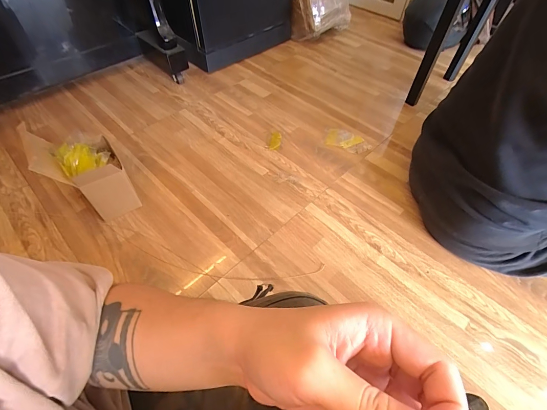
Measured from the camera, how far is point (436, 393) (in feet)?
0.484

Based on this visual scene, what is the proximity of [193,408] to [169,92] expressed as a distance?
1.081m

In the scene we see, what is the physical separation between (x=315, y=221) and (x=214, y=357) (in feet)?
1.866

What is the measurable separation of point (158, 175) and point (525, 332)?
3.120 feet

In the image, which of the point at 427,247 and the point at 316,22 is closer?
the point at 427,247

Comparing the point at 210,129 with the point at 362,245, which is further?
the point at 210,129

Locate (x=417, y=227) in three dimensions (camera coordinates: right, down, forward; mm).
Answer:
(368, 58, 736)

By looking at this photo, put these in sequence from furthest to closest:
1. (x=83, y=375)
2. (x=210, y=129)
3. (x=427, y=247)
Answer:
(x=210, y=129), (x=427, y=247), (x=83, y=375)

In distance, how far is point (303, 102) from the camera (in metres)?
1.068

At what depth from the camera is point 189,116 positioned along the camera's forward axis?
1017mm

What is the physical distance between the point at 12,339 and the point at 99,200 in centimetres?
58.2

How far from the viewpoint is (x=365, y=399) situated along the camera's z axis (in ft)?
0.456

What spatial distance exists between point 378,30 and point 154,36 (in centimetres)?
104.3

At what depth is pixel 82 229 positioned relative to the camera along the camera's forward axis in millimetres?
722

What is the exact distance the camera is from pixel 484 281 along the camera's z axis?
643mm

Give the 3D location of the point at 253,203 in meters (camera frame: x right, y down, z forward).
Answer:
(-0.054, -0.004, 0.782)

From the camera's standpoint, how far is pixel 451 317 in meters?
0.601

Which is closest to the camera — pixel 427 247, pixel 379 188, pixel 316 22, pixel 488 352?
pixel 488 352

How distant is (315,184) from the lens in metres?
0.826

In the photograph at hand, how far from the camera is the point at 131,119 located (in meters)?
0.992

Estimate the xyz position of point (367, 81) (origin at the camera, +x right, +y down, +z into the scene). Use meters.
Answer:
(0.379, -0.503, 1.166)

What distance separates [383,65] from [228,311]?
1.317m

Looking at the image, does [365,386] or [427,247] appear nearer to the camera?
[365,386]
